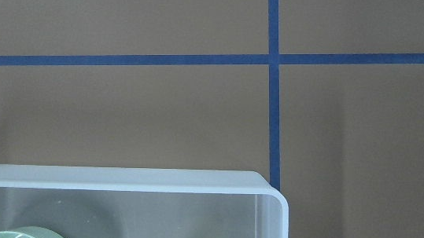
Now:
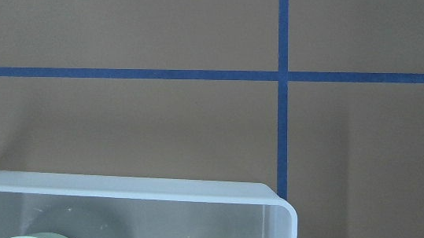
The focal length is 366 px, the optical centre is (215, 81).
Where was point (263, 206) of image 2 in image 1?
[256, 196]
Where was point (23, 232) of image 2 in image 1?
[8, 227]
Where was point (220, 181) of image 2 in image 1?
[210, 170]
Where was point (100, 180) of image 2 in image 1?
[84, 172]
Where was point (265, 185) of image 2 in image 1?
[258, 174]
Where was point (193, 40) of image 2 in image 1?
[179, 23]
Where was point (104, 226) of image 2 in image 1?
[91, 219]
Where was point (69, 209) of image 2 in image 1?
[55, 202]
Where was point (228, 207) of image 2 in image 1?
[219, 197]
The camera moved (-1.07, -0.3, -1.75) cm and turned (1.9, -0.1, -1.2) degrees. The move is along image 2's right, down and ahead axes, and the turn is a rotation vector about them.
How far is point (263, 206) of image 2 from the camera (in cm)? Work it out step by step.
Match in image 1: (256, 196)
Lens distortion: small
With the camera's turn undone = (256, 196) rotated by (-1.9, 0.1, 1.2) degrees = (255, 210)
Shift in x = 255 − 263 = -8 px, too small to triangulate
Estimated depth ≈ 36.9 cm
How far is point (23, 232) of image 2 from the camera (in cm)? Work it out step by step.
Match in image 1: (8, 227)
Lens distortion: small
With the camera's turn undone = (8, 227) rotated by (-1.9, 0.1, 1.2) degrees = (3, 237)
Shift in x = 3 − 23 = -20 px
Pixels from centre = 3 − 215 = -212 px
Depth = (focal length × move right − pixels from centre × move ahead) / shift = (366 × (-1.07) − (-212) × (-1.75)) / (-20) = (-391.62 − 371) / (-20) = -762.62 / (-20) = 38.1 cm
